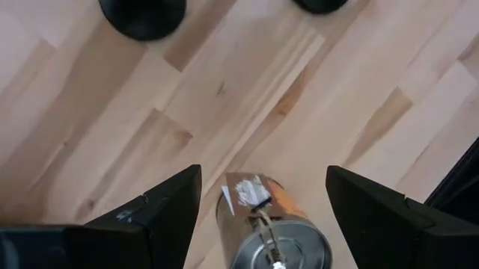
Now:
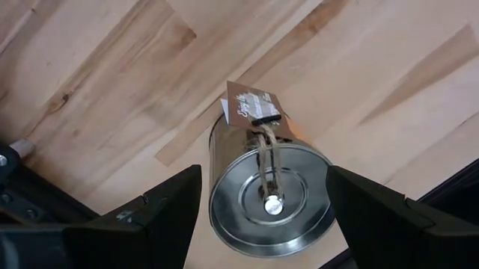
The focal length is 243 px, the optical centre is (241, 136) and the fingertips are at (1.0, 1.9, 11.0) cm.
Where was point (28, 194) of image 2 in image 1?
out of view
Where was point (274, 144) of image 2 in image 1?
[270, 224]
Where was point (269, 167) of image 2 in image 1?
[270, 240]
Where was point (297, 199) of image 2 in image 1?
[297, 259]
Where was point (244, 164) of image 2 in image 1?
[251, 242]
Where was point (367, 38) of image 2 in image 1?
[326, 110]
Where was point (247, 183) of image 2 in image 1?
[256, 255]
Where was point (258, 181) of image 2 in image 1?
[264, 251]
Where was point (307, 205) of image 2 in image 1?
[307, 263]
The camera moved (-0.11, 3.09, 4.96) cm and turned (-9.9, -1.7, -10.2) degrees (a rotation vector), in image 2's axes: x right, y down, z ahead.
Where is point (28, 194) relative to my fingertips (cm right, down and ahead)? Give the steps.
Match in image 1: out of view, so can't triangulate
Depth by eye: about 20.6 cm
Right of the camera: about -18.3 cm
Down from the camera: about 5.0 cm
Offset = (right, down, depth) - fingertips = (-18.3, 5.0, 20.6) - (1.0, 1.9, 11.0) = (-19.3, 3.1, 9.6) cm
If I closed now, would that point be between the fingertips? no
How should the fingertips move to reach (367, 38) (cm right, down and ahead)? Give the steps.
Match in image 1: (326, 110)
Lens distortion: small
Without the rotation = (326, 110) rotated by (9.9, 1.7, 10.2) degrees = (344, 83)
Parallax in y = 83 - 38 = 45 px
Pixels from centre = 83 - 136 = -53 px
Depth = (focal length * move down - pixels from centre * move ahead) / parallax = (243 * 3.09 - (-53) * 4.96) / 45 = (750.87 - (-262.88)) / 45 = 1013.75 / 45 = 22.5 cm
Right of the camera = (x - centre x) * depth / focal length = (367 - 241) * 22.5 / 243 = 11.7 cm
Down from the camera = (y - centre y) * depth / focal length = (38 - 136) * 22.5 / 243 = -9.1 cm
Offset = (right, down, depth) - fingertips = (11.7, -9.1, 22.5) - (1.0, 1.9, 11.0) = (10.7, -11.0, 11.5) cm
If I closed now, would that point be between the fingertips? no
